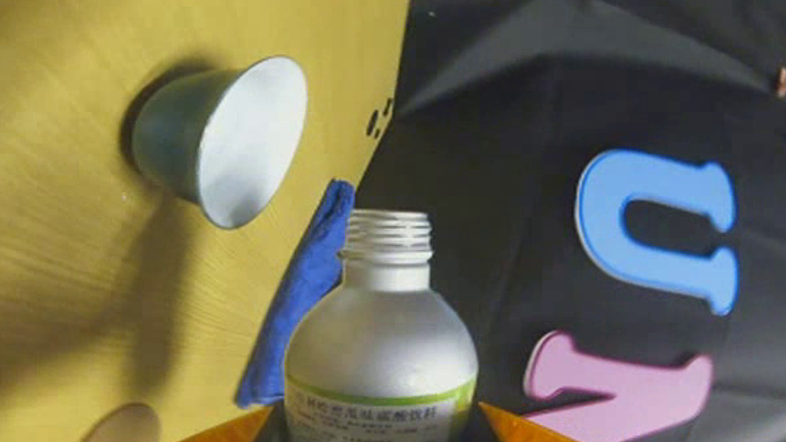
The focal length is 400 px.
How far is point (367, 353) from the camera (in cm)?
11.1
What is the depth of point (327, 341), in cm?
11.5
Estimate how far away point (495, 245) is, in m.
0.584
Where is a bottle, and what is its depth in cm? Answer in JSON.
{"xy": [382, 362], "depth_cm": 10.9}
